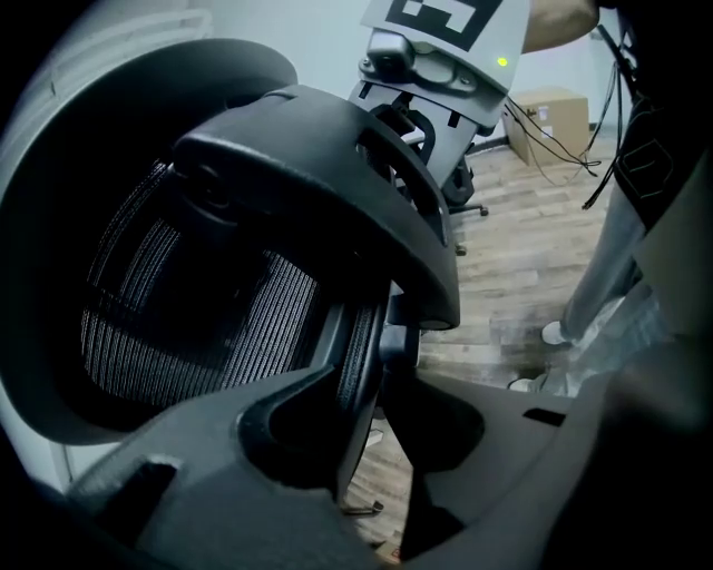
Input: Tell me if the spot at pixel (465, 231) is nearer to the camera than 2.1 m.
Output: Yes.
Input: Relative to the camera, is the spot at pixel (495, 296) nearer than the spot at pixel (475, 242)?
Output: Yes.
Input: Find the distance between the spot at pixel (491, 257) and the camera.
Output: 0.897 m.
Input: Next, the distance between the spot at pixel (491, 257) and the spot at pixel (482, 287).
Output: 0.222 m.
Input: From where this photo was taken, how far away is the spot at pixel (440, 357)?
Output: 0.841 m.
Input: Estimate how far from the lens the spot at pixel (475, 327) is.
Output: 0.800 m.
